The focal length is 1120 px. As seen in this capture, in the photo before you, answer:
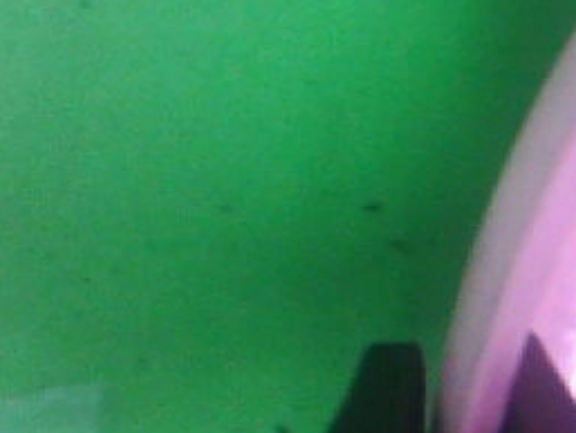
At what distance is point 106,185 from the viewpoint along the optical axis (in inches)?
5.22

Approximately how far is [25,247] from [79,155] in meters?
0.013

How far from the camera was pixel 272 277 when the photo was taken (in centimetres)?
13.7

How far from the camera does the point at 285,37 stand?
0.128 metres

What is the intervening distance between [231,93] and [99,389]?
4.0cm

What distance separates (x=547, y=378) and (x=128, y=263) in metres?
0.053

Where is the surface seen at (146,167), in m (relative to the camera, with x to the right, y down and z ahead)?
(-0.016, -0.006, 0.132)

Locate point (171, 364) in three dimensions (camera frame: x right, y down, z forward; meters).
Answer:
(-0.014, 0.018, 0.140)

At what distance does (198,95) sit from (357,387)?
4.2 cm

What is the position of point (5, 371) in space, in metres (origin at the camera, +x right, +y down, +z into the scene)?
(-0.033, 0.018, 0.139)

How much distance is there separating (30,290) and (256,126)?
0.032m

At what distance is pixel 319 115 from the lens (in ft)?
0.430

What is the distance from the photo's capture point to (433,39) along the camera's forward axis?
5.07 inches

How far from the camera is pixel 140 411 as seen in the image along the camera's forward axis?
142 mm

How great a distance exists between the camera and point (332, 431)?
0.315 feet

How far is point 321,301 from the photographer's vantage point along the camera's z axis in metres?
0.138

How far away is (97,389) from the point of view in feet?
0.462

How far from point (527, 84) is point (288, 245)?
0.035 meters
